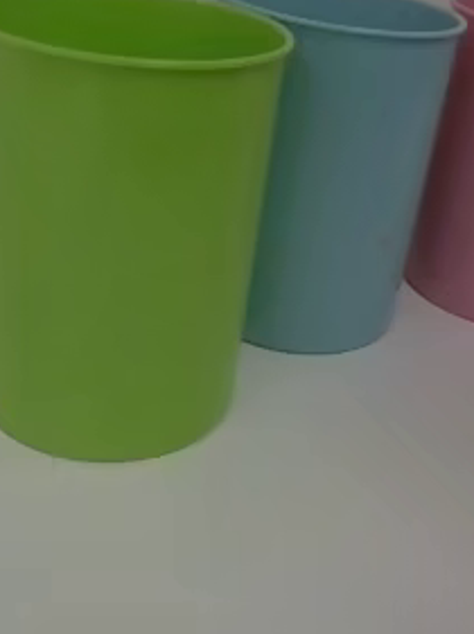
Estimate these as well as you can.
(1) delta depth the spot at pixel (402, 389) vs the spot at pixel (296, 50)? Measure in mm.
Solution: around 80 millimetres
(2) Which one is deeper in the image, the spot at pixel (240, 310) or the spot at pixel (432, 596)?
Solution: the spot at pixel (240, 310)
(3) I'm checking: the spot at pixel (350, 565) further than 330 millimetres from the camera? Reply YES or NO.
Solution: YES
